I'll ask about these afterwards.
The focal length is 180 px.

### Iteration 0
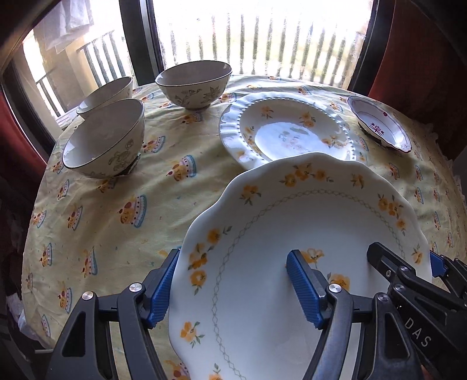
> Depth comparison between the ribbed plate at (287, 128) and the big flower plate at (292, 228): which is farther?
The ribbed plate

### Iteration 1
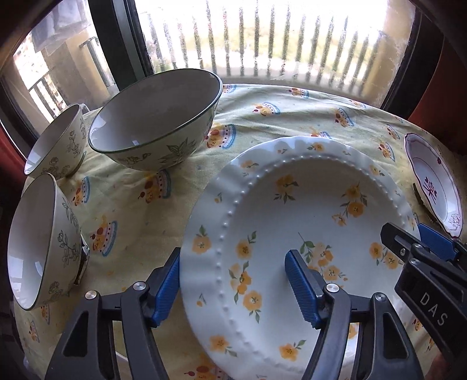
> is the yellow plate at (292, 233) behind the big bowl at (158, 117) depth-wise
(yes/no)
No
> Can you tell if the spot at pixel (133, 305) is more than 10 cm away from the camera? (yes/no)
No
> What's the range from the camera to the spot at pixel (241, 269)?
11.4 cm

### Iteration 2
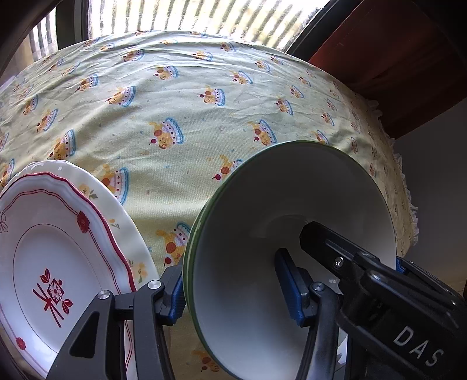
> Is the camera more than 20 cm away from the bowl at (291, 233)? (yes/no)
No
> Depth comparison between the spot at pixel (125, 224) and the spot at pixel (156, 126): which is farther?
The spot at pixel (156, 126)

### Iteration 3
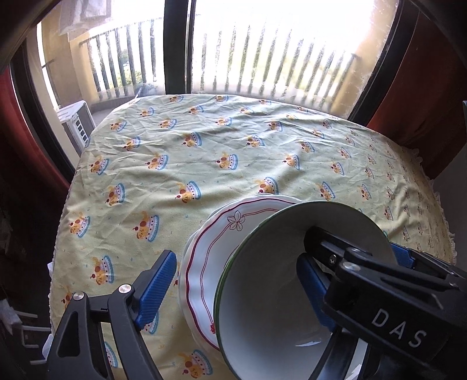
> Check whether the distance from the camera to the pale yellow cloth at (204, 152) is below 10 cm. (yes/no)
No
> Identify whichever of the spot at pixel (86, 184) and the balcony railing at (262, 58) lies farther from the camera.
The balcony railing at (262, 58)
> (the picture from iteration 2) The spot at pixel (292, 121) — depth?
24.5 cm
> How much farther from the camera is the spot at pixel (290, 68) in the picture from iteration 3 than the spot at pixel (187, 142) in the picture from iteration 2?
33.1 cm
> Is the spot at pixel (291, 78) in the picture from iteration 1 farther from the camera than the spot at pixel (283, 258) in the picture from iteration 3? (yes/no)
Yes
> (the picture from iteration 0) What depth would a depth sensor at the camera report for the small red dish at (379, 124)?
28.9 cm
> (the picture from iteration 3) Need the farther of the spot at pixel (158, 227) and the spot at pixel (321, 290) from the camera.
The spot at pixel (158, 227)
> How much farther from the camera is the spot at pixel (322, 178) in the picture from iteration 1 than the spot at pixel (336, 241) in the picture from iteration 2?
5.6 cm
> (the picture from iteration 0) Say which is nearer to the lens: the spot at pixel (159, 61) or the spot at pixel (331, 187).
The spot at pixel (331, 187)
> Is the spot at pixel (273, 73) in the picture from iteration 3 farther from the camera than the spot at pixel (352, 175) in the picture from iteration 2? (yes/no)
Yes
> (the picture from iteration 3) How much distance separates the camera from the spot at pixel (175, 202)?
23.9 cm
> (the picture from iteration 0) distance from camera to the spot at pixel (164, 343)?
12.4 cm
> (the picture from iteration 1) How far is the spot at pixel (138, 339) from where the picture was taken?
4.3 cm
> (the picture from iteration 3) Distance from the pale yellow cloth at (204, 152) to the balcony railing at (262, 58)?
48.3 cm
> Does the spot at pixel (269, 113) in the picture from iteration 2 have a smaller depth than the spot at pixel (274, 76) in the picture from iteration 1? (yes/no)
Yes
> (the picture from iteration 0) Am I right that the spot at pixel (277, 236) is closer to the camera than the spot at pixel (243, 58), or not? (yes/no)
Yes
